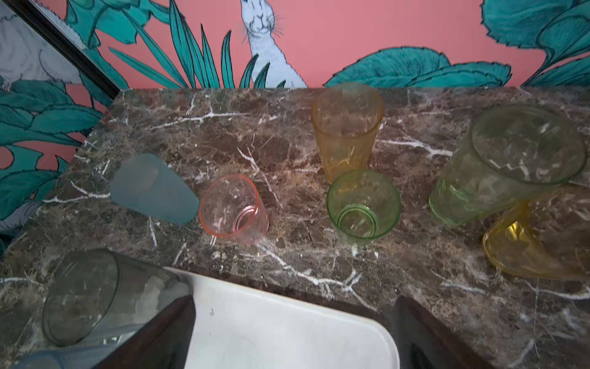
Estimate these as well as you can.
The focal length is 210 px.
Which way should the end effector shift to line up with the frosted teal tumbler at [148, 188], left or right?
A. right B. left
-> B.
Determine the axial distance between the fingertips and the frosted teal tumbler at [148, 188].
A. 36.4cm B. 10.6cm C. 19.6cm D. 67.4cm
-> C.
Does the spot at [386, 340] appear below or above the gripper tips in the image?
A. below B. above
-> A.
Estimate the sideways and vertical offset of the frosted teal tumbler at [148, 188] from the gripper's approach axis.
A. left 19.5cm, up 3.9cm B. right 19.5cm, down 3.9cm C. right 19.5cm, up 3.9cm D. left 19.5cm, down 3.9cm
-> D.
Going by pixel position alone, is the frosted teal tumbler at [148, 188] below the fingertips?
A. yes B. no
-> B.
